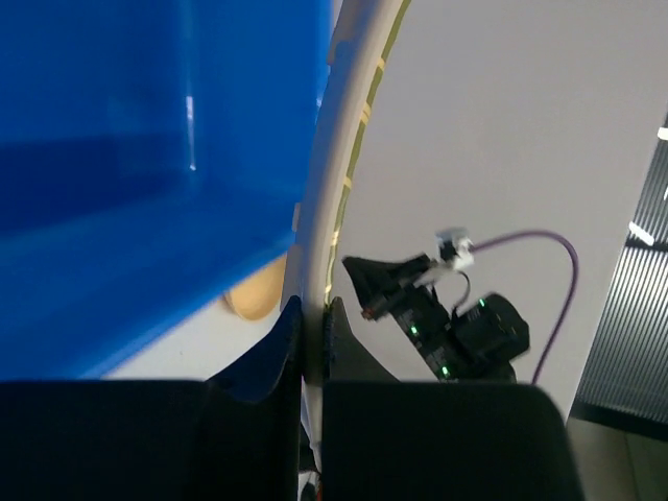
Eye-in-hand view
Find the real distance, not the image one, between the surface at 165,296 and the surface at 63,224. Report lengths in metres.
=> Approximately 0.131m
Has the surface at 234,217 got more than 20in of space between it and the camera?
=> No
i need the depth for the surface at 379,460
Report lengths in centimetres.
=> Approximately 3.0cm
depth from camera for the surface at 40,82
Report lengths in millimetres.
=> Approximately 275mm
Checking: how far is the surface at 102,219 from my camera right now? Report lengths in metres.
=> Approximately 0.341m
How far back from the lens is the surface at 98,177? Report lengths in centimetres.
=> Approximately 33.3cm
